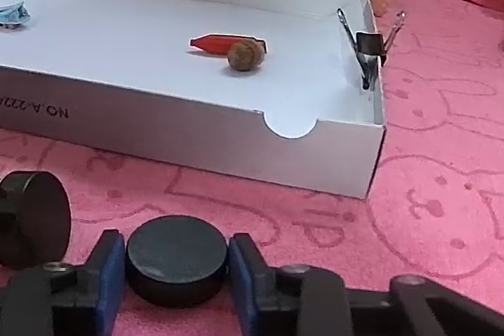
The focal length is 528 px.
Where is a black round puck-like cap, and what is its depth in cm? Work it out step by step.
Location: (176, 259)
Opposite edges: (176, 215), (176, 308)
Apparent size = 308 - 215 = 93 px
Actual size: about 2.8 cm
Depth = focal length * actual size / apparent size = 528 * 2.8 / 93 = 15.9 cm
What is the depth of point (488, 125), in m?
0.263
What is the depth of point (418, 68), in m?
0.326
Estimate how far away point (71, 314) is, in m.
0.096
